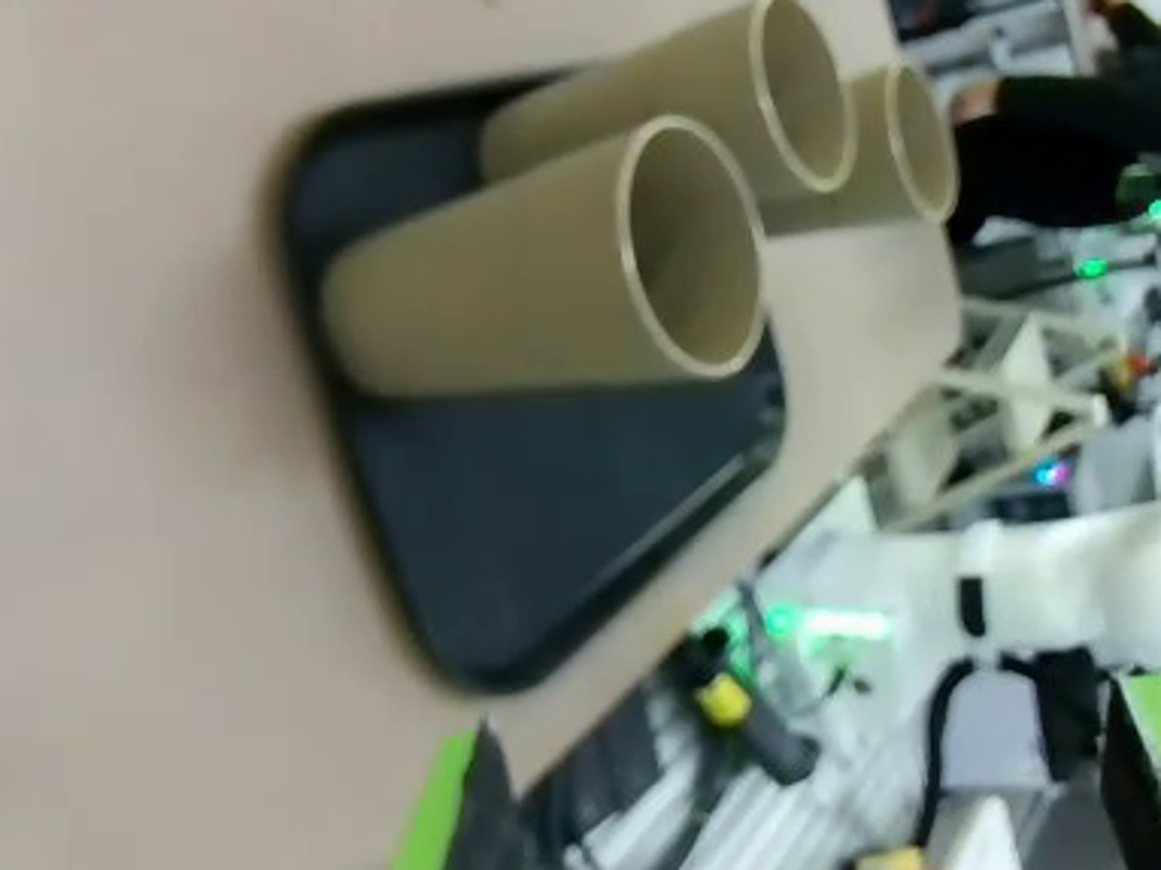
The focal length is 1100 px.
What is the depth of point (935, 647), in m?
0.94
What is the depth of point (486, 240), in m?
0.36
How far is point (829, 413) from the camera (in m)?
0.78
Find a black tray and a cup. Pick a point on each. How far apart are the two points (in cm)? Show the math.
Black tray: pixel (519, 513), depth ~ 49.6 cm
Cup: pixel (601, 268), depth ~ 33.1 cm
Gap across the image ~ 11.9 cm
Depth gap = 49.6 - 33.1 = 16.5 cm
Distance = sqrt(gap across the image**2 + depth gap**2) = sqrt(11.9**2 + 16.5**2) = 20.3 cm
